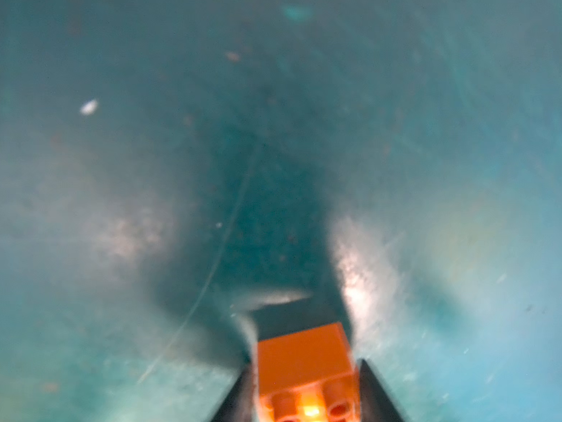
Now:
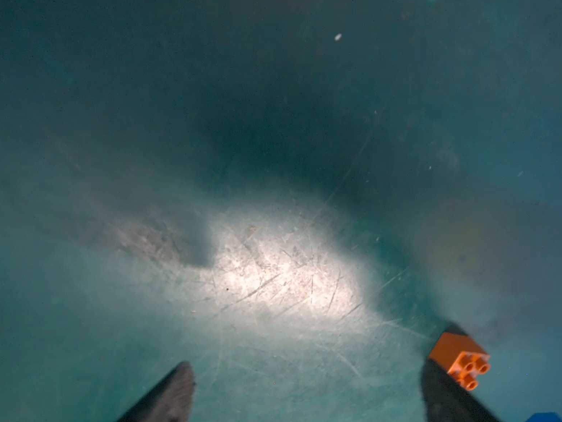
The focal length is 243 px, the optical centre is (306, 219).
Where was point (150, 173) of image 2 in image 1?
out of view
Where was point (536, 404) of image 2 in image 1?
out of view
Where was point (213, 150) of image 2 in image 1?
out of view
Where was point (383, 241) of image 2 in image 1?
hidden
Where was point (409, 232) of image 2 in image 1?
hidden
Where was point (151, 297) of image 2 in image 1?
out of view
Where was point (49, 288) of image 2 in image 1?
out of view
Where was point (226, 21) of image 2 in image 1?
out of view
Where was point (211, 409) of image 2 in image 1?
out of view
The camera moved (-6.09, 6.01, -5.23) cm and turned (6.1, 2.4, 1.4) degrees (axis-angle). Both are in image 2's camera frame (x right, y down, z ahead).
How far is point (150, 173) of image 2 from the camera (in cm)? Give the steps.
Same point in image 1: out of view, so can't triangulate
Estimated depth ≈ 10.4 cm
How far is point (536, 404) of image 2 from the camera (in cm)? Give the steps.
Same point in image 1: out of view, so can't triangulate
Estimated depth ≈ 27.5 cm
